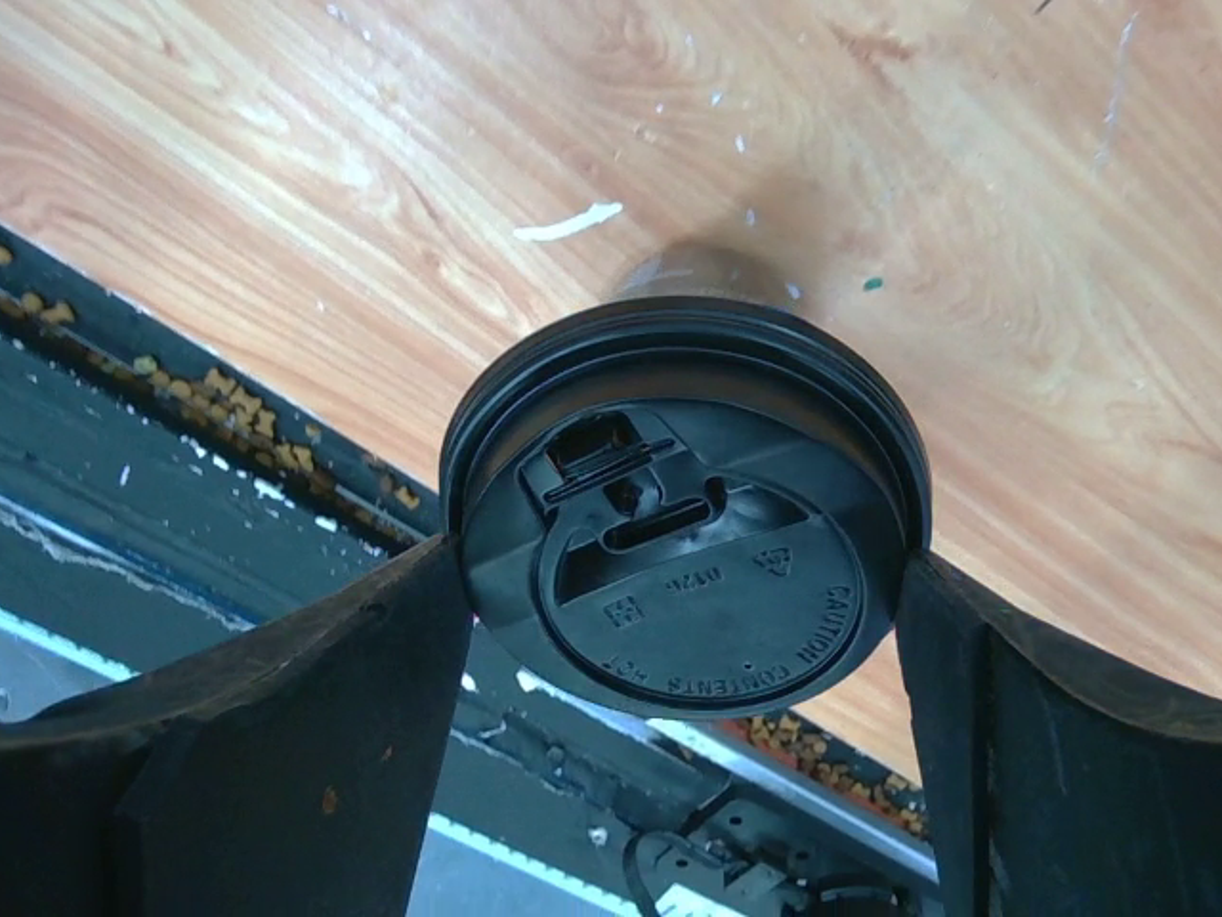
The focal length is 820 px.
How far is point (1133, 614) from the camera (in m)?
0.319
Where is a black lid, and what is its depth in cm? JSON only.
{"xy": [686, 459], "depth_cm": 12.3}
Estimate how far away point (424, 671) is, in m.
0.121
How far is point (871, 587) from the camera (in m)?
0.135
